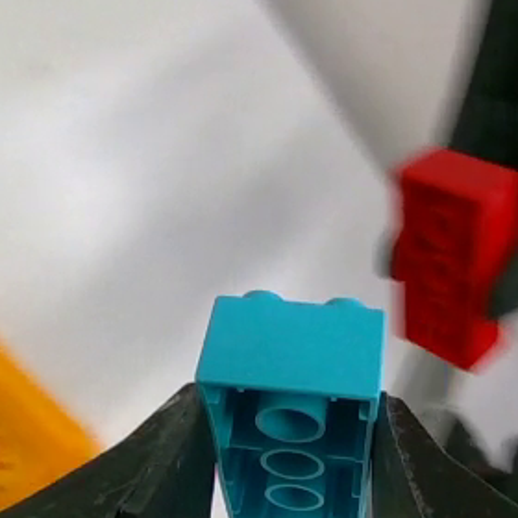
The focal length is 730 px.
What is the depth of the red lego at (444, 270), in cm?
21.6
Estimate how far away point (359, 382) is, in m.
0.124
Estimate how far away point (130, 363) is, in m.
0.486
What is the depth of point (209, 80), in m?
0.625
